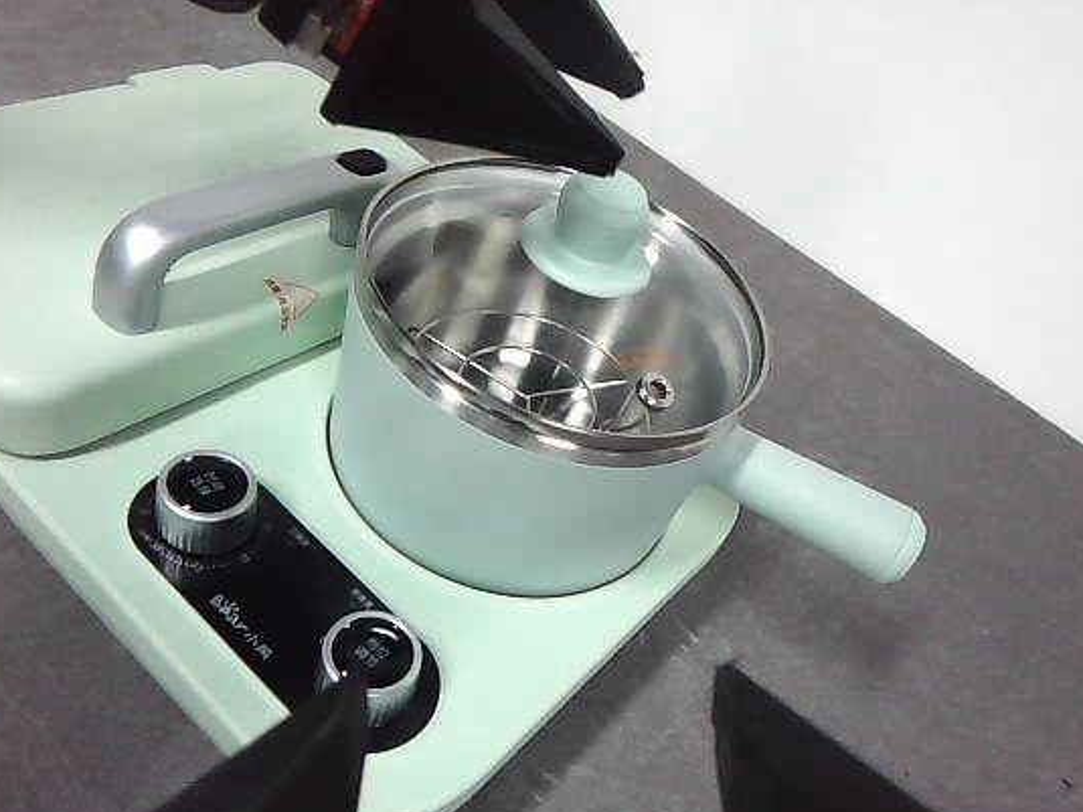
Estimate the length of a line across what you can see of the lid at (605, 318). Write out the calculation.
Physical size ≈ 15.4 cm
Edge pixels: (357, 286), (764, 339)
Apparent size = √((764 − 357)² + (339 − 286)²) = 410 px
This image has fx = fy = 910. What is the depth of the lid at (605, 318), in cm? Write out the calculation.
Distance from the camera = focal length × physical size / apparent size = 910 × 15.4 / 410 = 34.2 cm
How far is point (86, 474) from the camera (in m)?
0.328
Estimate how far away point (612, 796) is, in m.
0.371
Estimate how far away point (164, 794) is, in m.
0.320
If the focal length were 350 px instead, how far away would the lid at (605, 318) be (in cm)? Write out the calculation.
Distance from the camera = focal length × physical size / apparent size = 350 × 15.4 / 410 = 13.1 cm
